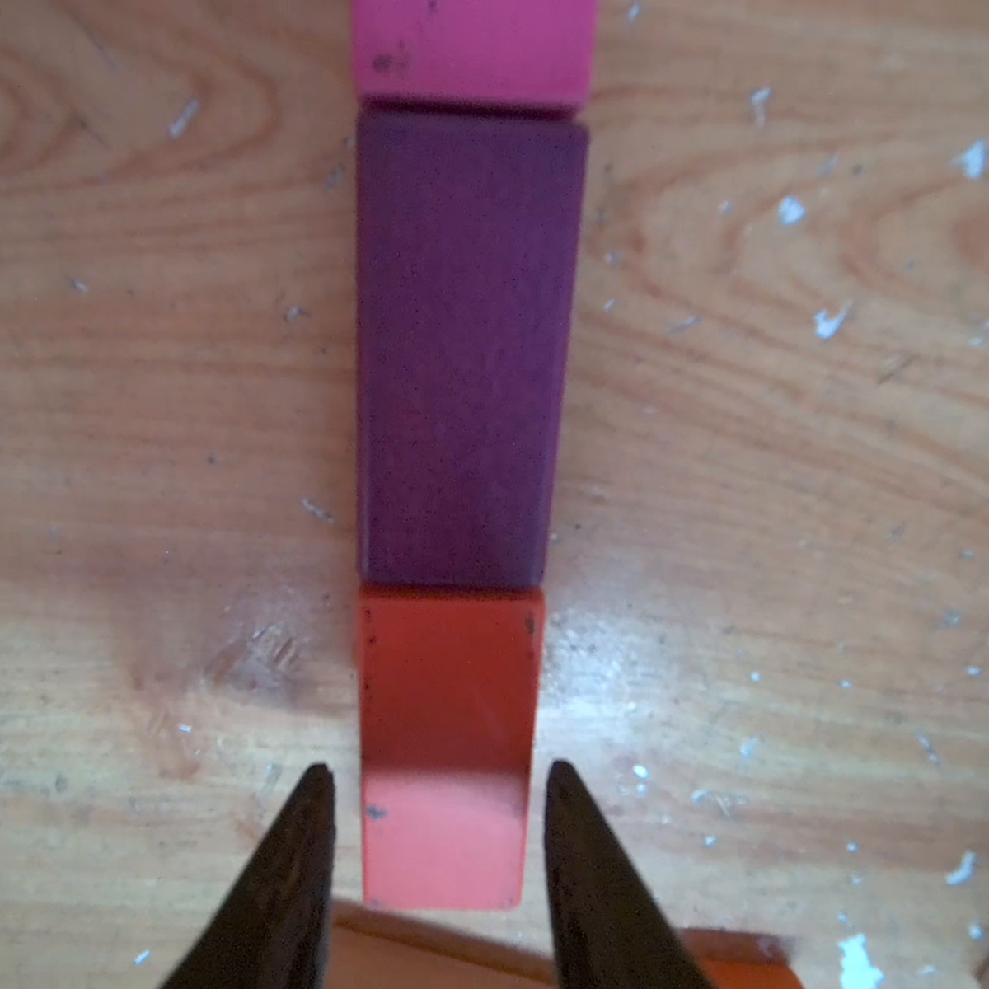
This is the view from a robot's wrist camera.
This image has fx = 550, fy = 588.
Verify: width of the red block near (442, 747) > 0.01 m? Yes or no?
Yes
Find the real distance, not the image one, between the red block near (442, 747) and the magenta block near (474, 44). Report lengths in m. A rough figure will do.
0.09 m
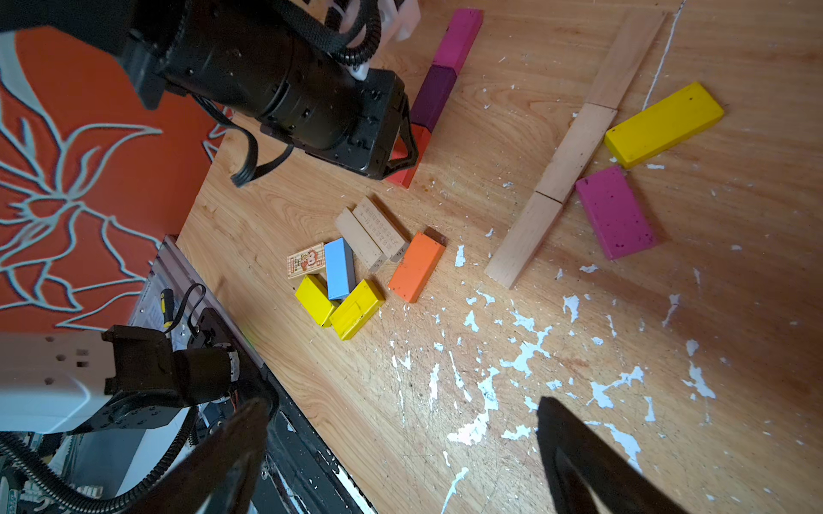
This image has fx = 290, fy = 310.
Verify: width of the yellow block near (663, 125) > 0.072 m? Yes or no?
No
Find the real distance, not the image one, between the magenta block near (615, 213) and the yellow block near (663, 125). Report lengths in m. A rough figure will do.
0.07 m
